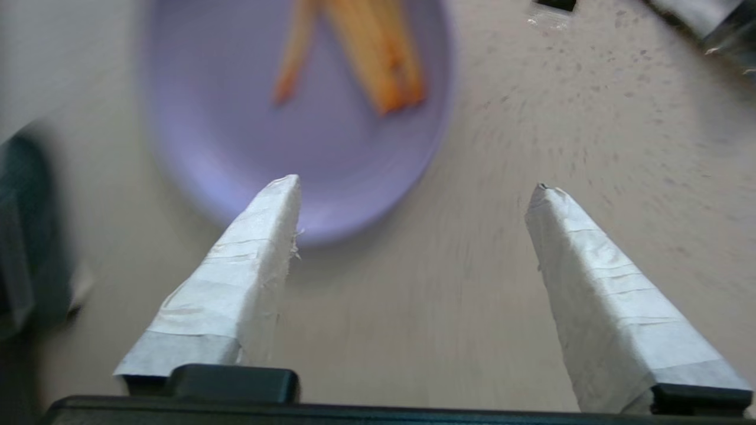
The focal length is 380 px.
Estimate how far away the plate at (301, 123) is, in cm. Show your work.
Real size ≈ 20.2 cm
Edge pixels: (149, 123), (446, 123)
Size in the image = 446 - 149 = 297 px
Distance = focal length * real size / size in the image = 380 * 20.2 / 297 = 25.8 cm
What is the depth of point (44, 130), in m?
0.300
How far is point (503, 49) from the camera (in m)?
0.221
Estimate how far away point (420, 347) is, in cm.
27.6
